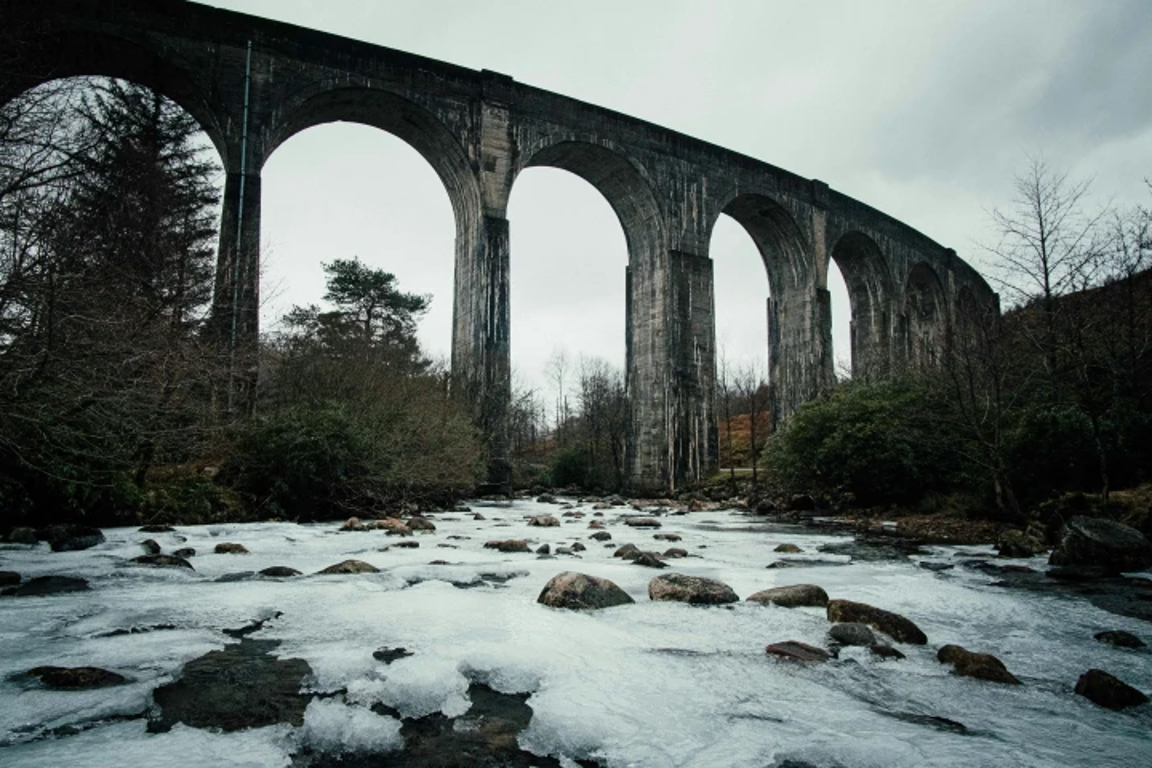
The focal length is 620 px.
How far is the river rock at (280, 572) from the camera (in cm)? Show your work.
Opposite edges: (258, 574), (303, 574)
Physical size ≈ 34.7 cm
Size in the image = 303 - 258 = 45 px
Distance from the camera = focal length · physical size / size in the image = 620 · 34.7 / 45 = 478.1 cm
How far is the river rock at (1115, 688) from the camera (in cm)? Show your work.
Opposite edges: (1080, 674), (1142, 705)
Physical size ≈ 26.6 cm
Size in the image = √((1142 - 1080)² + (705 - 674)²) = 69 px
Distance from the camera = focal length · physical size / size in the image = 620 · 26.6 / 69 = 239.0 cm
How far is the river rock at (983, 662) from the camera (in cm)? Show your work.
Opposite edges: (936, 658), (1021, 682)
Physical size ≈ 38.0 cm
Size in the image = √((1021 - 936)² + (682 - 658)²) = 88 px
Distance from the camera = focal length · physical size / size in the image = 620 · 38.0 / 88 = 267.7 cm
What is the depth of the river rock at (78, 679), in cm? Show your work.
Opposite edges: (32, 677), (129, 679)
Physical size ≈ 35.9 cm
Size in the image = √((129 - 32)² + (679 - 677)²) = 97 px
Distance from the camera = focal length · physical size / size in the image = 620 · 35.9 / 97 = 229.5 cm
